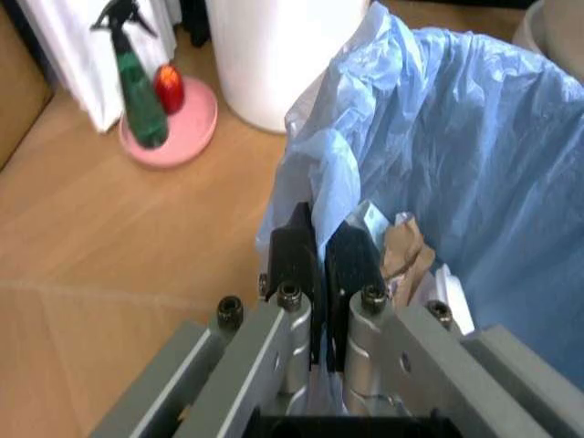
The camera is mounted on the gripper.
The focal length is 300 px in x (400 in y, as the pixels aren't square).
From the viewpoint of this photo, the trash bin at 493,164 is 209 millimetres away.
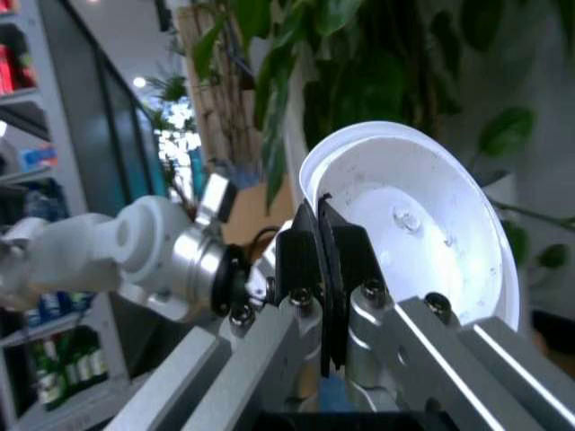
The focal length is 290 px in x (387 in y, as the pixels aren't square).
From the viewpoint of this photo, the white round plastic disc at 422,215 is 163 millimetres away.
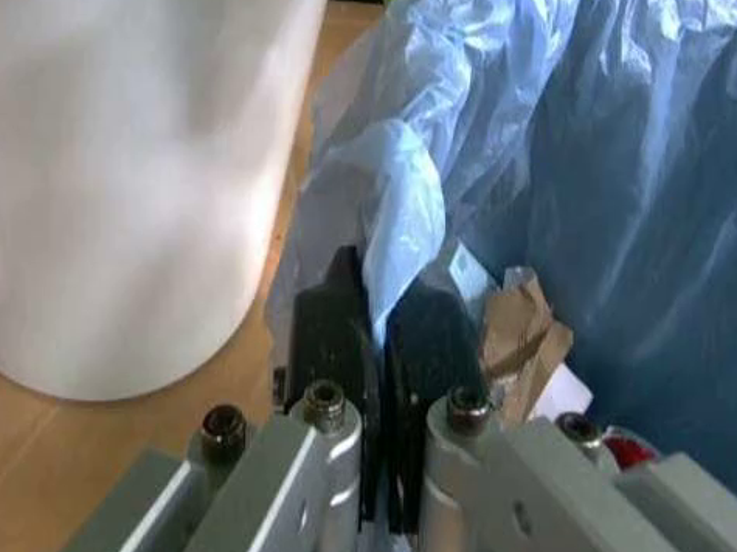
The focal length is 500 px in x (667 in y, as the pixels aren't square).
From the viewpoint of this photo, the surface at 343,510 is 91 millimetres away.
